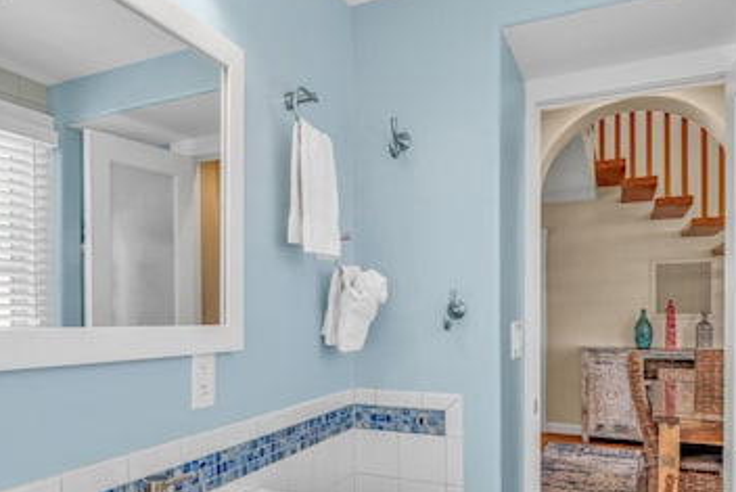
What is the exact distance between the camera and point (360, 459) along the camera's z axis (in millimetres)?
2180

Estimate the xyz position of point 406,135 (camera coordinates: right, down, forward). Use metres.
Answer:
(0.11, -0.35, 2.21)

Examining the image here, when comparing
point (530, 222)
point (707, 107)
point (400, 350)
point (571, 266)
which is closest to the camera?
point (400, 350)

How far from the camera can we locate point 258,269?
1.71 metres

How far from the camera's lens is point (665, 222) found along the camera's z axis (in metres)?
6.59

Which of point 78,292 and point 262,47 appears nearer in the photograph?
point 78,292

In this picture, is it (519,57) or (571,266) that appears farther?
(571,266)

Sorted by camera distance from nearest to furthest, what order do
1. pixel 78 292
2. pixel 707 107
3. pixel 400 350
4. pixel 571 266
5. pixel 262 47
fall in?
pixel 78 292 < pixel 262 47 < pixel 400 350 < pixel 707 107 < pixel 571 266

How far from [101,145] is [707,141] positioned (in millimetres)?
5558

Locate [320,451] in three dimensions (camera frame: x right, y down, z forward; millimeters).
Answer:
(-150, 644, 1972)

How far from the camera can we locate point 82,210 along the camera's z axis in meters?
1.14

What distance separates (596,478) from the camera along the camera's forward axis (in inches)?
191

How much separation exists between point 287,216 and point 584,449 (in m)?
4.95

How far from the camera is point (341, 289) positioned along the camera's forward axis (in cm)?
200

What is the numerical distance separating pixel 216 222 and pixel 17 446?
2.36 ft

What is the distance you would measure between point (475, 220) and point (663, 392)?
440 cm

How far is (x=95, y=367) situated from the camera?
45.0 inches

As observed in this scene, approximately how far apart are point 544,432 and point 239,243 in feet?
18.8

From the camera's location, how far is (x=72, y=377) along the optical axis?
3.56 ft

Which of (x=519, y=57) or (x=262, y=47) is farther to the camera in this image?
(x=519, y=57)

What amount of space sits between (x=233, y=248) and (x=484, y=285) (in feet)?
2.85

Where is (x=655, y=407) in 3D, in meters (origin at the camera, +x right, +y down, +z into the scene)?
(2.43, 1.41, 5.83)

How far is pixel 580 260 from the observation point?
6.82 metres
